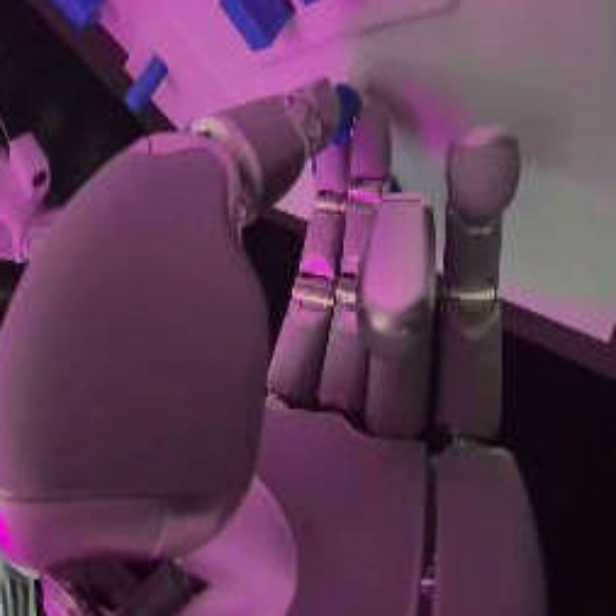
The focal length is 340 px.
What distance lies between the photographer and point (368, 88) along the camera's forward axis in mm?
121

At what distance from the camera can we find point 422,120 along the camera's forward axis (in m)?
0.12

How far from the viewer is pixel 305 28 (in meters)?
0.10

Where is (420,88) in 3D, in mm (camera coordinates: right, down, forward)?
(43, -61, 105)

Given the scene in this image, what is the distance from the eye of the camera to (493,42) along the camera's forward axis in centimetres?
7.3

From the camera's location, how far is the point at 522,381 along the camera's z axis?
0.775 ft

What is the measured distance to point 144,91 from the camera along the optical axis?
194 mm

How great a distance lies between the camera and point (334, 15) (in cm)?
9.0

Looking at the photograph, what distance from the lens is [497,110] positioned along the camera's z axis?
9.2 cm

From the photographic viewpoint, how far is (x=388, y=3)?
0.252ft

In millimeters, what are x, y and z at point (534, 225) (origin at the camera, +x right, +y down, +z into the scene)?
(98, -23, 123)
